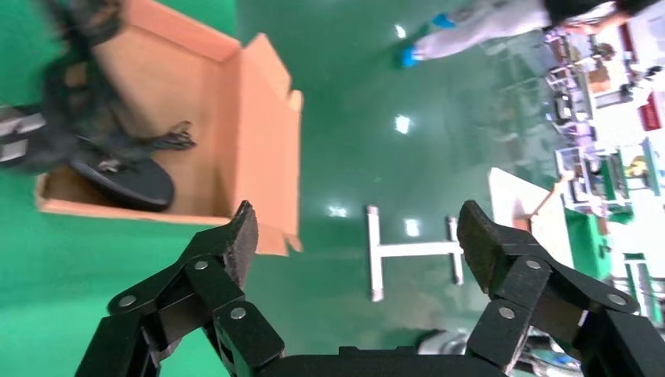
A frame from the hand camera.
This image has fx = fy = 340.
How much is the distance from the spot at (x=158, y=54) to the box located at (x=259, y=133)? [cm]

15.4 centimeters

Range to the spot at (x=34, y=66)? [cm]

32.6 centimeters

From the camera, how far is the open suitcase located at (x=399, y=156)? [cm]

I'd need a view that shows the open suitcase, and this one doesn't.

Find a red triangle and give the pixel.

This photo doesn't show any red triangle.

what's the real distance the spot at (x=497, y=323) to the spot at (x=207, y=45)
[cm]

46.8 centimeters

